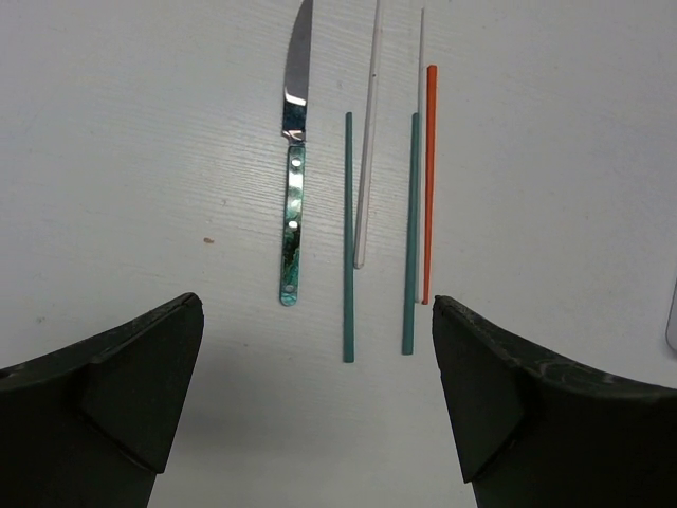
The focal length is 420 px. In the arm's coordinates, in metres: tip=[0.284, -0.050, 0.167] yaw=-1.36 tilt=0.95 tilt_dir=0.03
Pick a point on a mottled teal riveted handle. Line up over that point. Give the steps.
Mottled teal riveted handle: at (297, 150)
Going straight down, the gripper lands at: (273, 290)
Offset right in the picture ~ 0.015 m
Offset up in the picture ~ 0.101 m
Picture right, in the arm's axes = (cos(yaw), sin(yaw)) = (cos(-1.36), sin(-1.36)) = (0.209, -0.978)
Picture up, in the arm's axes = (-sin(yaw), cos(yaw)) = (0.978, 0.209)
Move = offset right * picture right + offset up * picture up = 0.015 * (0.209, -0.978) + 0.101 * (0.978, 0.209) = (0.102, 0.006) m
New position = tip + move = (0.284, -0.050) + (0.102, 0.006) = (0.386, -0.044) m
Distance to move = sqrt(0.102**2 + 0.006**2) = 0.102 m
Lined up already (within 0.02 m)? 0.102 >= 0.02, so no
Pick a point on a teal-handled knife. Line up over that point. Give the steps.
Teal-handled knife: at (297, 71)
Going straight down, the gripper lands at: (273, 290)
Offset right in the picture ~ 0.015 m
Offset up in the picture ~ 0.161 m
Picture right, in the arm's axes = (cos(yaw), sin(yaw)) = (cos(-1.36), sin(-1.36)) = (0.209, -0.978)
Picture up, in the arm's axes = (-sin(yaw), cos(yaw)) = (0.978, 0.209)
Move = offset right * picture right + offset up * picture up = 0.015 * (0.209, -0.978) + 0.161 * (0.978, 0.209) = (0.161, 0.019) m
New position = tip + move = (0.284, -0.050) + (0.161, 0.019) = (0.445, -0.031) m
Distance to move = sqrt(0.161**2 + 0.019**2) = 0.162 m
Lined up already (within 0.02 m)? 0.162 >= 0.02, so no
